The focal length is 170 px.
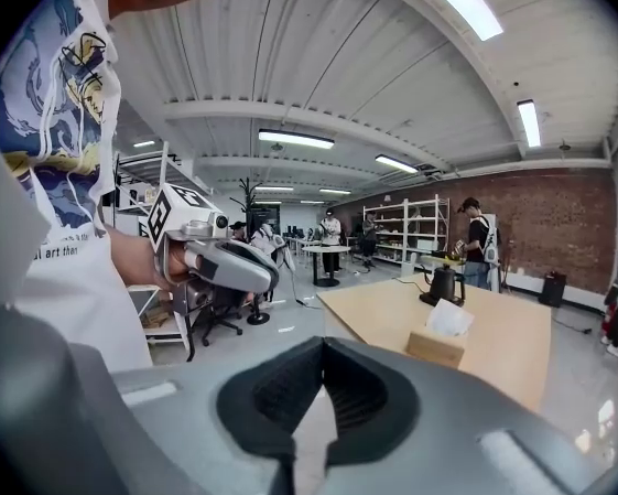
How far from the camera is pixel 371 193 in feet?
18.099

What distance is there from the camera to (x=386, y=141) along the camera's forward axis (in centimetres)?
252.6

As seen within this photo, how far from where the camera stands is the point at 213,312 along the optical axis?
1679 mm

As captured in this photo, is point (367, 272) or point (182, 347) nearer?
point (182, 347)

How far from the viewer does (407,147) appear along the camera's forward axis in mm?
2678

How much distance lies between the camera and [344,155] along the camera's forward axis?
358.2 cm

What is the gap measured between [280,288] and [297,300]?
753mm

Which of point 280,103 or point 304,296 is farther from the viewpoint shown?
point 304,296

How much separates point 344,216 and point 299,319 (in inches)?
198.02

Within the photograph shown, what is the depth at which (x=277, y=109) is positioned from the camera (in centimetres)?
188.1

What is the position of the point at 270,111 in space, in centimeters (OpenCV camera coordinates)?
(-54.1, -179.7, 186.3)

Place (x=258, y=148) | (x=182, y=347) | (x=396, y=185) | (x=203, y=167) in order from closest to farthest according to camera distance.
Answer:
(x=182, y=347) → (x=258, y=148) → (x=203, y=167) → (x=396, y=185)

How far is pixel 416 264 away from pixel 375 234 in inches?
74.39

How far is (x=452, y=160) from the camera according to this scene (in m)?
2.919

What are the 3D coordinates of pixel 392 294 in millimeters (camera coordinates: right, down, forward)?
(476, 270, 854)

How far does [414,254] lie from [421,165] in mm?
2292

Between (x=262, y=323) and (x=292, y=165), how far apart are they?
3593mm

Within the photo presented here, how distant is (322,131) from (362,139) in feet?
2.387

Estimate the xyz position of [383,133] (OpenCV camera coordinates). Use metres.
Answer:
(1.287, -2.041, 2.464)

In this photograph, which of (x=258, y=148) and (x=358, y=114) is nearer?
(x=358, y=114)

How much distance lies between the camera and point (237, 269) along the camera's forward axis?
0.152m

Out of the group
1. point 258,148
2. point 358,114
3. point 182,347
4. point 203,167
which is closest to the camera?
point 182,347

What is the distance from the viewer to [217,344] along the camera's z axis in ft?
4.841
